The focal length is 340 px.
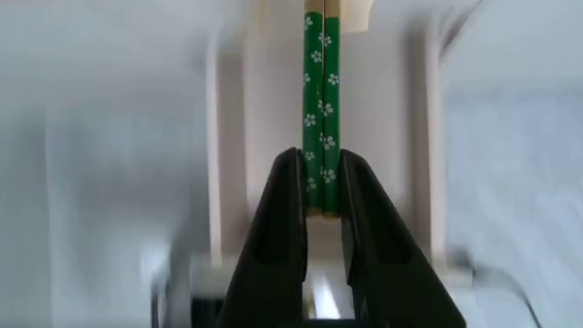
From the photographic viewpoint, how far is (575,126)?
88.2 centimetres

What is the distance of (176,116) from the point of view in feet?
3.571

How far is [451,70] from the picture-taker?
2.295ft

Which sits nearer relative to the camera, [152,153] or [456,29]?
[456,29]

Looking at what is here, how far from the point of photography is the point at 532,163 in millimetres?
908

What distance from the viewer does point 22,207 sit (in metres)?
1.123

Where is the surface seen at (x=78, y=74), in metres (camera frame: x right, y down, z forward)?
(-0.410, -0.172, 0.648)

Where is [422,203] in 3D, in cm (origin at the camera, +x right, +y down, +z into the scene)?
(20.2, 6.2, 51.6)

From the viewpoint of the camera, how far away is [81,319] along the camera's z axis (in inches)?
48.58

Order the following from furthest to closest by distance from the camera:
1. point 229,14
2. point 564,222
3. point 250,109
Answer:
point 564,222 → point 250,109 → point 229,14

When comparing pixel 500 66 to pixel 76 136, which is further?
pixel 76 136

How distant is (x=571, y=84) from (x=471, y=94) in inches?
9.82

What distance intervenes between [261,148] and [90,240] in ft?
2.993

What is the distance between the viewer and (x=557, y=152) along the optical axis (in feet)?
2.935

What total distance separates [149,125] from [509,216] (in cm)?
112.6

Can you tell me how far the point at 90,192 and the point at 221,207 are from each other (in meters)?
0.879

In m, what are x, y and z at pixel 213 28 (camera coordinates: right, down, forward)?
(-0.108, -0.185, 0.461)

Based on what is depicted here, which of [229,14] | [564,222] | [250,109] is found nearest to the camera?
[229,14]

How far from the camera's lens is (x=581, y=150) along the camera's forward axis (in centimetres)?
88.3

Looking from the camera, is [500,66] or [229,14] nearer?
[229,14]

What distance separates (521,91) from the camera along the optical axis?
0.902m

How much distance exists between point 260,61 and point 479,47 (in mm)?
377

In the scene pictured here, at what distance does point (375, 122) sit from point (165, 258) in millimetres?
886
